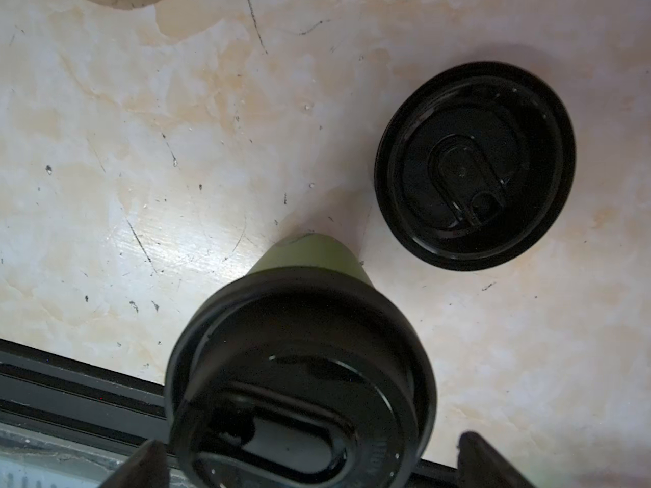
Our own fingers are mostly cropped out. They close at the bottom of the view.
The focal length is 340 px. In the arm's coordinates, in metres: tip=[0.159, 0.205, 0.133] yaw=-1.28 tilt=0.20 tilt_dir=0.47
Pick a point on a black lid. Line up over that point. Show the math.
Black lid: at (297, 416)
Spot straight below the gripper: (317, 441)
Gap right in the picture ≈ -0.005 m
Gap up in the picture ≈ 0.008 m
Picture right, in the arm's axes = (cos(yaw), sin(yaw)) = (cos(-1.28), sin(-1.28)) = (0.287, -0.958)
Picture up, in the arm's axes = (-sin(yaw), cos(yaw)) = (0.958, 0.287)
Move = gap right * picture right + gap up * picture up = -0.005 * (0.287, -0.958) + 0.008 * (0.958, 0.287) = (0.006, 0.007) m
Goal = tip + move = (0.159, 0.205) + (0.006, 0.007) = (0.165, 0.212) m
Distance to move = sqrt(0.006^2 + 0.007^2) = 0.009 m
Lined up already (within 0.02 m)? 0.009 < 0.02, so yes
